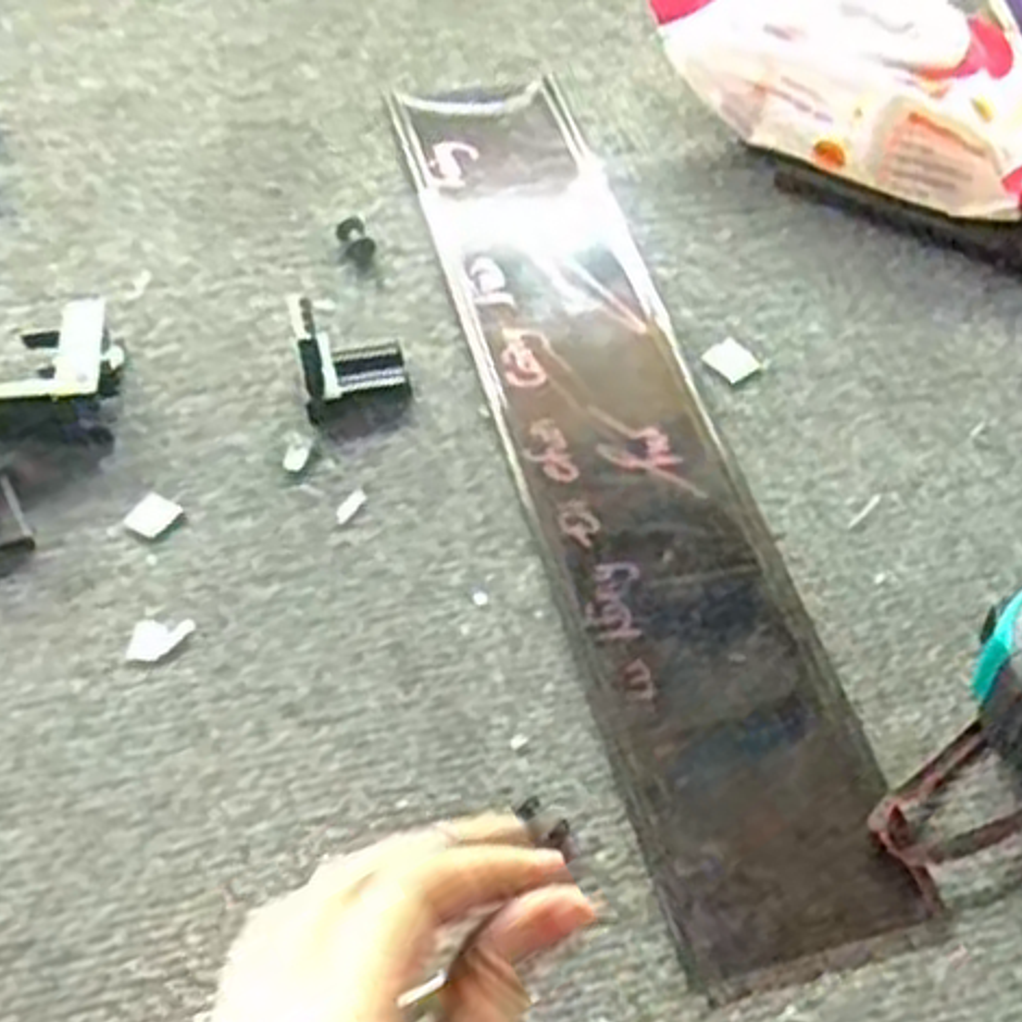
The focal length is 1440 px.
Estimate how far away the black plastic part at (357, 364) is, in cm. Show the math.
Edges: (295, 295), (320, 423)
Physical size: about 4.4 cm
Apparent size = sqrt((320 - 295)^2 + (423 - 295)^2) = 130 px
Distance = focal length * physical size / apparent size = 1440 * 4.4 / 130 = 48.7 cm
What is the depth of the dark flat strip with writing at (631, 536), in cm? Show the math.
Edges: (490, 87), (817, 974)
Physical size: about 32.9 cm
Apparent size = sqrt((817 - 490)^2 + (974 - 87)^2) = 945 px
Distance = focal length * physical size / apparent size = 1440 * 32.9 / 945 = 50.1 cm
